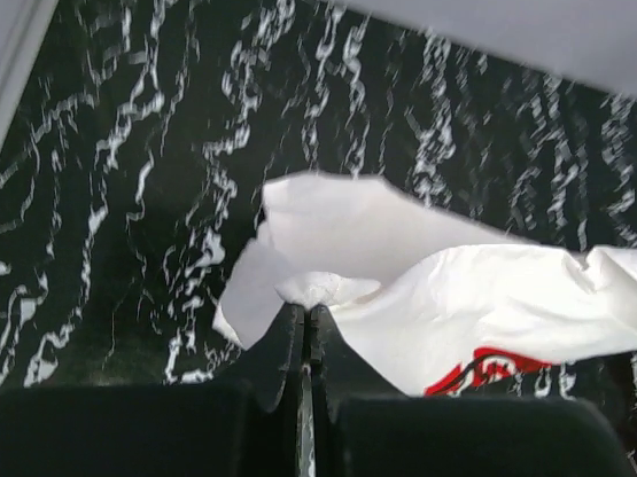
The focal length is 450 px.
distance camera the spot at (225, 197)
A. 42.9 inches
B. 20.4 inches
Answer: B
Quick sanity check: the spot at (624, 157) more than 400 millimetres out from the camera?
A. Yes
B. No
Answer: A
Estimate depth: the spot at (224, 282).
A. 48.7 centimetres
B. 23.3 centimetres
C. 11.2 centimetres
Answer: A
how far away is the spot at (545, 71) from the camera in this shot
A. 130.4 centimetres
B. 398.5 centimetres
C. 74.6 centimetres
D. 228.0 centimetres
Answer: C
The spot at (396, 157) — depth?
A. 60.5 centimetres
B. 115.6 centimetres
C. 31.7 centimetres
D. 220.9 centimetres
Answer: A
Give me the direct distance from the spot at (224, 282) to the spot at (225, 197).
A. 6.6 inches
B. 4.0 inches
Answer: B
